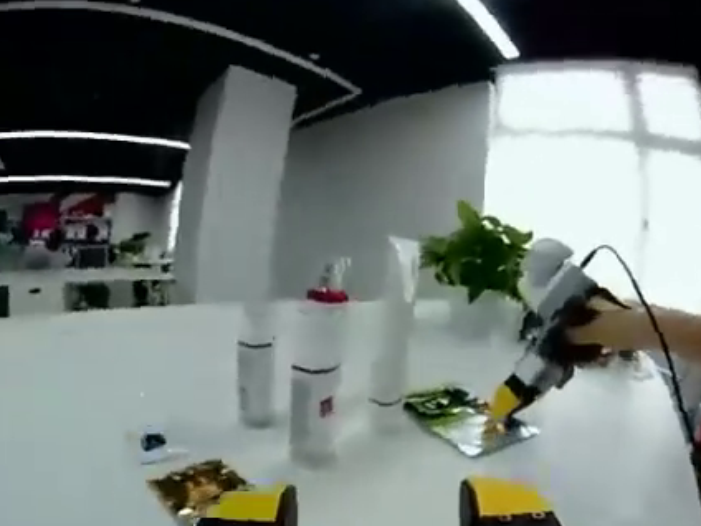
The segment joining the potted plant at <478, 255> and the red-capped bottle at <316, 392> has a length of 0.77 m.
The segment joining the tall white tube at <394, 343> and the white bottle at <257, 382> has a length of 0.13 m.
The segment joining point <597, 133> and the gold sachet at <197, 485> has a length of 2.70 m.
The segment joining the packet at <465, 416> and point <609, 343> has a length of 0.18 m.
